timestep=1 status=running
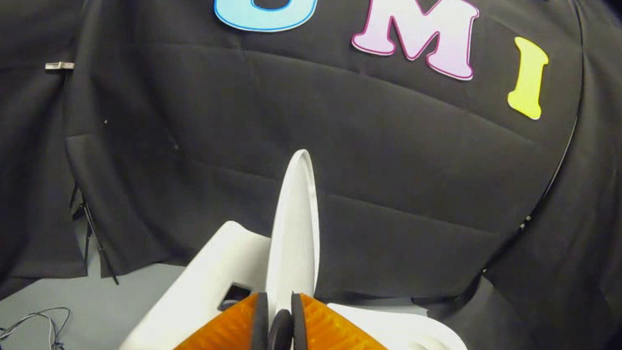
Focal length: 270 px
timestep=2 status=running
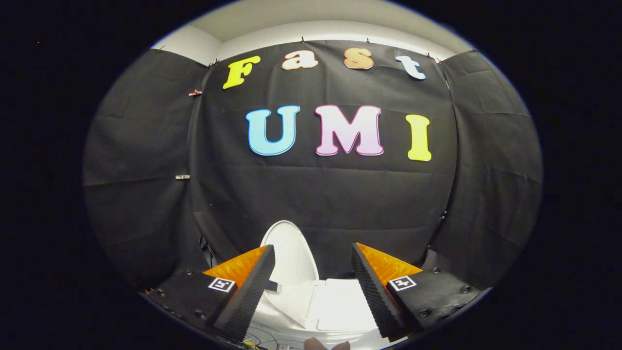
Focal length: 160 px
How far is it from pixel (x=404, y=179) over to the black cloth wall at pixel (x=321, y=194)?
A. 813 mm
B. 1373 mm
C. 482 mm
C
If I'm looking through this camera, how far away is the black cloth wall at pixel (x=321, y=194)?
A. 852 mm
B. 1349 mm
A
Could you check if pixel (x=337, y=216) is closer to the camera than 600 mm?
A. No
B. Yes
A
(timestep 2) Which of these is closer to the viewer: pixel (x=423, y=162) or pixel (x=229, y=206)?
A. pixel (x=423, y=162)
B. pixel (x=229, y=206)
A
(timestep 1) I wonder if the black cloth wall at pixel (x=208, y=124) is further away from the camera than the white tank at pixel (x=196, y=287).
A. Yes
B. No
A
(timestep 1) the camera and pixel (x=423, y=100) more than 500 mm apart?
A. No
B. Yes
B
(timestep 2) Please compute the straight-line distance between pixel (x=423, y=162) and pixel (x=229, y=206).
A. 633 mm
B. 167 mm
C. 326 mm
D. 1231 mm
D
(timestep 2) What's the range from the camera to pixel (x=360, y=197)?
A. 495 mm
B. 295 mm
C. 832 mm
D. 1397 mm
C
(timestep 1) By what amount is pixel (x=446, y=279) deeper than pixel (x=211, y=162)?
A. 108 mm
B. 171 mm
B
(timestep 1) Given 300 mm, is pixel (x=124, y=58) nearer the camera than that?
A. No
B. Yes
A
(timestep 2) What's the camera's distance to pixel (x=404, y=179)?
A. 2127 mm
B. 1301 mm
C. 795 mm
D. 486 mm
C
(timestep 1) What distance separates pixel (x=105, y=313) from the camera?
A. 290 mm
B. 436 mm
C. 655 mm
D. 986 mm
C
